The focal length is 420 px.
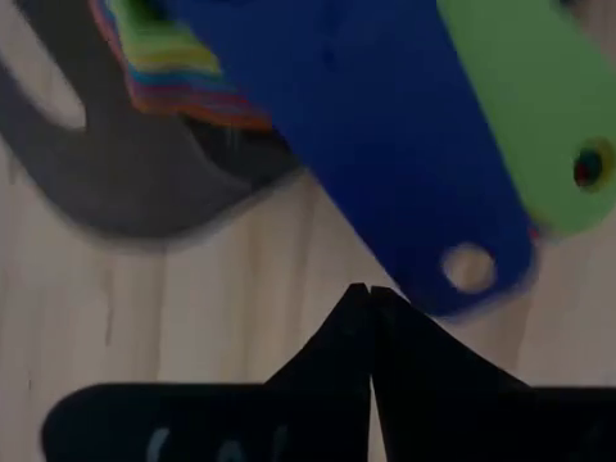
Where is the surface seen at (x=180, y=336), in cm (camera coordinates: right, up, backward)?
(-5.1, -4.3, -17.1)

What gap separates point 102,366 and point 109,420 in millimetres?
162

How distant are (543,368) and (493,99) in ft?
0.41

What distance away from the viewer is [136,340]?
6.83 inches

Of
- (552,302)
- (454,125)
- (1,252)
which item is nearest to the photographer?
(454,125)

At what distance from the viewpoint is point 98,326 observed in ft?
0.57

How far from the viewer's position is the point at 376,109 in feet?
0.26

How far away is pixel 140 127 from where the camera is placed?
156mm

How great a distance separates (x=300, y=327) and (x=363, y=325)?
9.0 centimetres

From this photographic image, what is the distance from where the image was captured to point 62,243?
171mm

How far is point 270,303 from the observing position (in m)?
0.17

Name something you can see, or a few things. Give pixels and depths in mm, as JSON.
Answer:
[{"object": "blue handle", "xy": [366, 143], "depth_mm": 81}]

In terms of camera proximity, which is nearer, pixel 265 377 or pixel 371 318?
pixel 371 318

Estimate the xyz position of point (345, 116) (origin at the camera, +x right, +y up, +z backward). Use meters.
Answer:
(0.007, 0.022, -0.079)

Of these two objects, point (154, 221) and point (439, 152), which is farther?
point (154, 221)

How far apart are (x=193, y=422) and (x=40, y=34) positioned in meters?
0.17

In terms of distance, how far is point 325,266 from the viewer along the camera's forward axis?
16.2 centimetres

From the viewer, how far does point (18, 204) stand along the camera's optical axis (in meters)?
0.17
